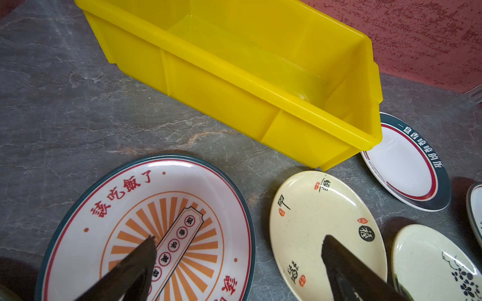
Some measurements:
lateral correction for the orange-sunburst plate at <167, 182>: left
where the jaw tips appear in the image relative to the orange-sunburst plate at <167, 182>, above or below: below
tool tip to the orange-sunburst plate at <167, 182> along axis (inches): 4
